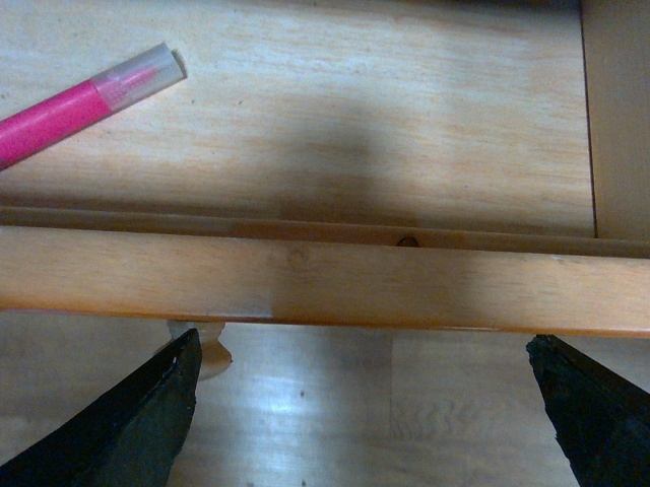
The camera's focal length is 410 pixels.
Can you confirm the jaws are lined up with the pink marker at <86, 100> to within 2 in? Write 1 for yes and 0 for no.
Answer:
0
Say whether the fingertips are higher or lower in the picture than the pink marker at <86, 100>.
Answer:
lower
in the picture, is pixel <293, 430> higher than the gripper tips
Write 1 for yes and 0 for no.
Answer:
0
